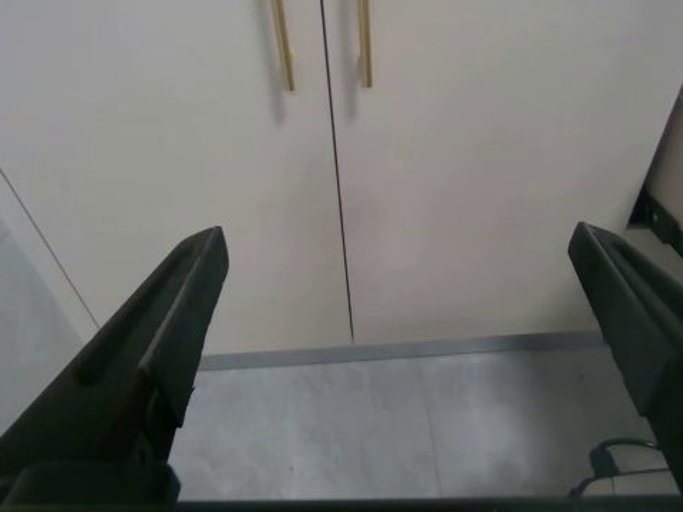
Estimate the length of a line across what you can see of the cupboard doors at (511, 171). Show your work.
Actual size ~ 40.7 cm
Edge pixels: (339, 171), (645, 171)
Apparent size = 645 - 339 = 306 px
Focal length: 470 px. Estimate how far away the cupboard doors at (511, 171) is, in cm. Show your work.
Depth = focal length * actual size / apparent size = 470 * 40.7 / 306 = 62.5 cm
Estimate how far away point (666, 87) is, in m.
0.540
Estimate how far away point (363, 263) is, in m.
0.696
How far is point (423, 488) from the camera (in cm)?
73.1
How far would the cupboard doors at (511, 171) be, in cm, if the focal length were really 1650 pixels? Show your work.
Depth = focal length * actual size / apparent size = 1650 * 40.7 / 306 = 219.5 cm
